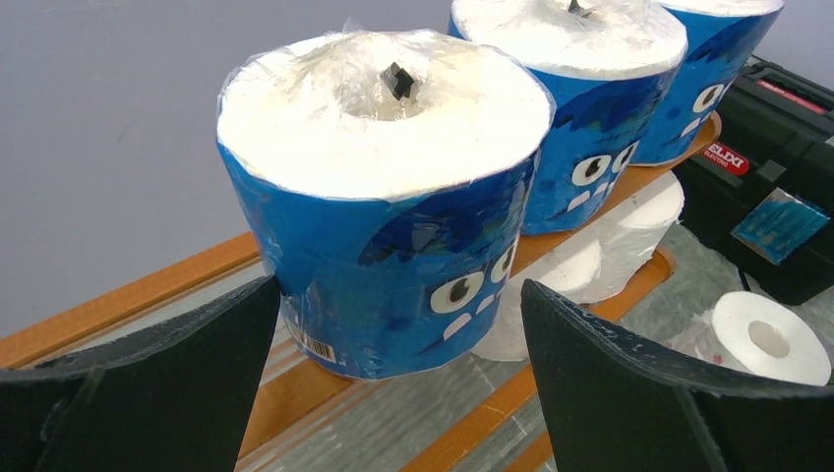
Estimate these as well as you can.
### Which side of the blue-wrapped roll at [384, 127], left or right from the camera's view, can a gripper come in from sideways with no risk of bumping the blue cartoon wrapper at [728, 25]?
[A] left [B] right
A

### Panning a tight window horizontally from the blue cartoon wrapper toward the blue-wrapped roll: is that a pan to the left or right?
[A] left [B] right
A

